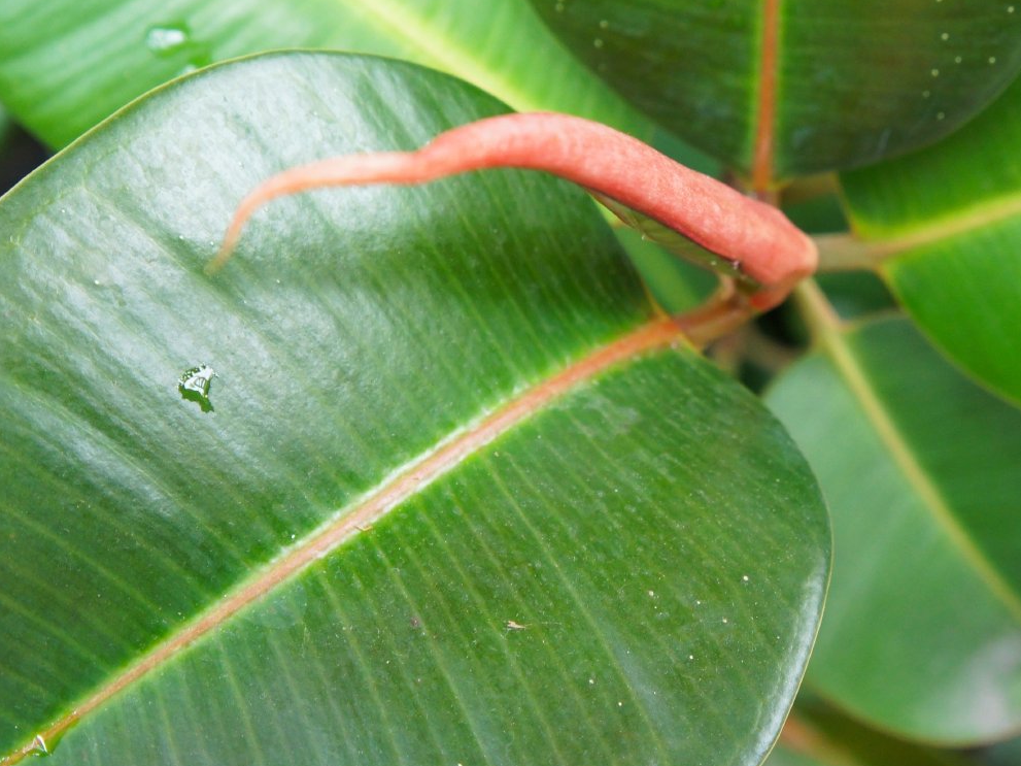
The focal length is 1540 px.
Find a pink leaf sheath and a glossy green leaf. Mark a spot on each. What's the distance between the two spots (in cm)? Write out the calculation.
Pink leaf sheath: pixel (578, 167), depth ≈ 18.5 cm
Glossy green leaf: pixel (962, 538), depth ≈ 30.7 cm
Offset across the image ≈ 9.2 cm
Depth offset = 30.7 - 18.5 = 12.2 cm
Total distance = √(offset across the image² + depth offset²) = √(9.2² + 12.2²) = 15.3 cm
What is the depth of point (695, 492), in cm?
21.2
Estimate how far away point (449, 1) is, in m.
0.250
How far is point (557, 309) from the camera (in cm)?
22.4
